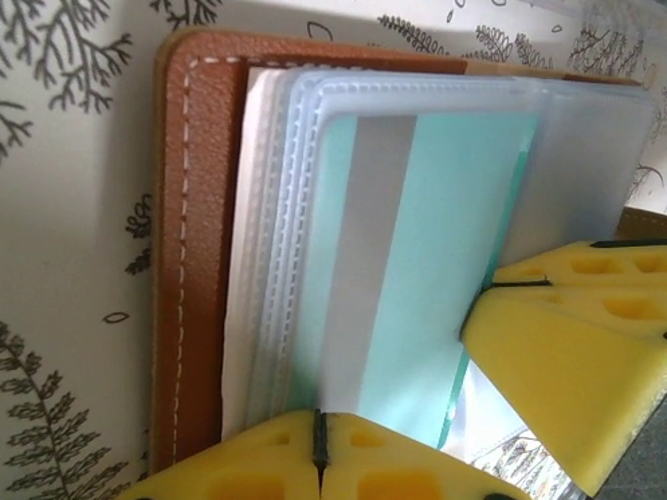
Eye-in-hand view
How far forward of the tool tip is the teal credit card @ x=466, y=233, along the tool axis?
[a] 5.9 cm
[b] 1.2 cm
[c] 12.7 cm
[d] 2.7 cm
[d]
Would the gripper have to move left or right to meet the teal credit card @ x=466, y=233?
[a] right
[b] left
[a]
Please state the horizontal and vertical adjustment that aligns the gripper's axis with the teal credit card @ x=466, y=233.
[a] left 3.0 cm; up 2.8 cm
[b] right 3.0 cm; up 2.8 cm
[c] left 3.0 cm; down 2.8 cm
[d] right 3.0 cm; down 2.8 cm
[b]
